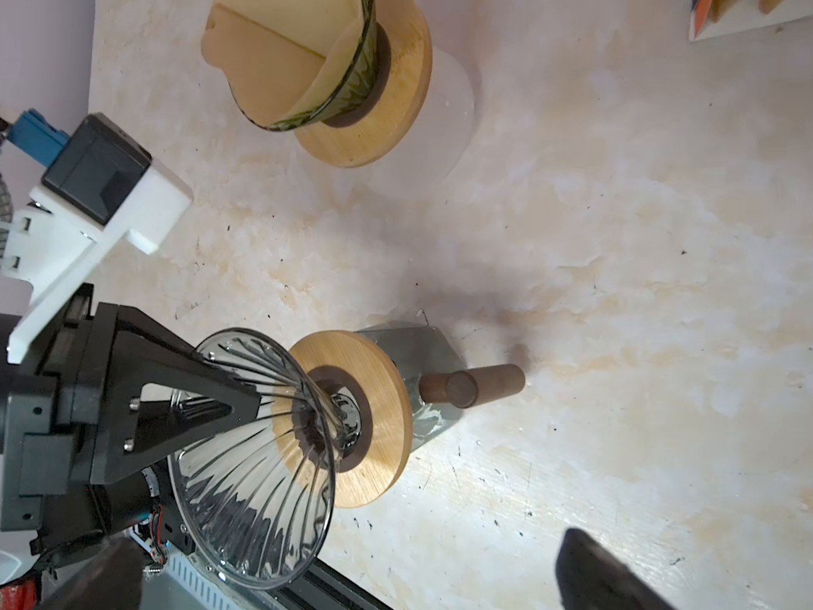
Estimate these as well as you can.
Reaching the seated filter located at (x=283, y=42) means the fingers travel 3.3 centimetres left, 10.9 centimetres up and 22.0 centimetres forward.
